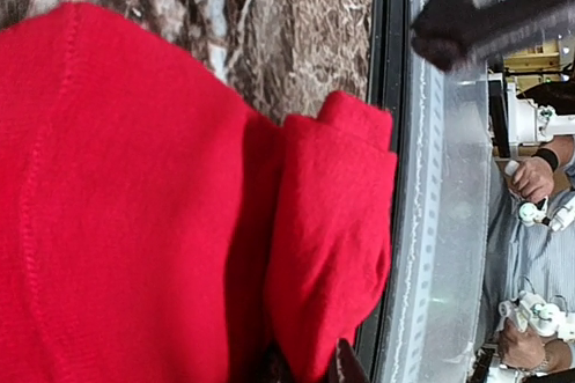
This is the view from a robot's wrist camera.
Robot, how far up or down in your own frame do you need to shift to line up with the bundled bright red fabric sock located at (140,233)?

4.5 cm up

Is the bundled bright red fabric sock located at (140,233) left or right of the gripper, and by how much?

2.9 cm left

